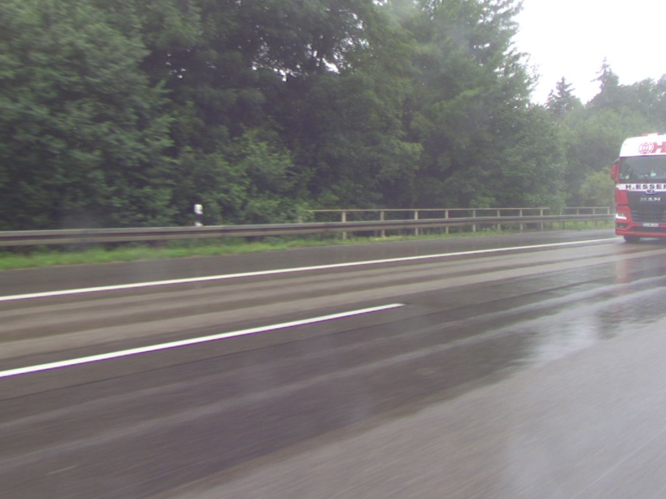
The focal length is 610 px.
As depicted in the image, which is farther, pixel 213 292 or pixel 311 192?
pixel 311 192

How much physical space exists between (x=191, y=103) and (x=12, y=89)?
7654mm

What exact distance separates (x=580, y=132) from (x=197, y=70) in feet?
132

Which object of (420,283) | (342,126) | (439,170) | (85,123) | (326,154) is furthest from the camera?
(439,170)

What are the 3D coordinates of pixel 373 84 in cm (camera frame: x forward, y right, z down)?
(2763, 183, -720)

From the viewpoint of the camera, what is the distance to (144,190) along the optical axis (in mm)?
18340

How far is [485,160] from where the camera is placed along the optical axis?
111 feet

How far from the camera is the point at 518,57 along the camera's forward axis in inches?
1544

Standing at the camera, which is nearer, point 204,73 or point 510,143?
point 204,73

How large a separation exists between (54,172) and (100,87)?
2.71 meters

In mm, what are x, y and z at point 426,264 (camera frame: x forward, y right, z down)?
(13712, 1997, 302)

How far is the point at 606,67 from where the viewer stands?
80661 mm

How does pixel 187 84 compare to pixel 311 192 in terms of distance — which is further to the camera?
pixel 311 192

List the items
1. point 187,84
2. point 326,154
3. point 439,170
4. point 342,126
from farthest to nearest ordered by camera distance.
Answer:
point 439,170
point 342,126
point 326,154
point 187,84

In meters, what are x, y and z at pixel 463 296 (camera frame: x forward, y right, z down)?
(9.39, 1.89, 0.65)

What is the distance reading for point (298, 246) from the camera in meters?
17.7

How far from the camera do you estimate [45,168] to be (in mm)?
15472

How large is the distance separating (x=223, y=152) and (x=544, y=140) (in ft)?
62.7

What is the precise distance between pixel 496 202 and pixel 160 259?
25.6 metres

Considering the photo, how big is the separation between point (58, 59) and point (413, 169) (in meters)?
22.6

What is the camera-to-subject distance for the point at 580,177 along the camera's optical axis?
51.6 metres

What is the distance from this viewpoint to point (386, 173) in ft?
114

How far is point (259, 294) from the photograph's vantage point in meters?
9.26
